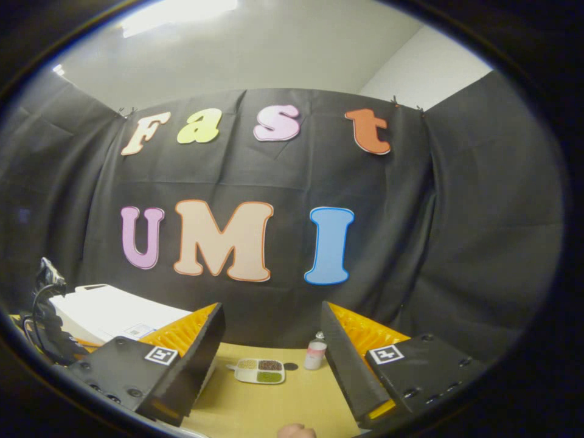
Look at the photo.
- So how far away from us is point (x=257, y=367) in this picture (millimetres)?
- 478 mm.
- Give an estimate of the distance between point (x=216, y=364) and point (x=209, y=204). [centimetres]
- 68.2 cm.
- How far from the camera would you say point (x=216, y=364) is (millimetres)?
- 460 mm.
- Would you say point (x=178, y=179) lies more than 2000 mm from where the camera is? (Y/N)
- N.
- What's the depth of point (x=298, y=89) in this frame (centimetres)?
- 76.0 cm.
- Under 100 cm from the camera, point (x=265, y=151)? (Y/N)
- Y.
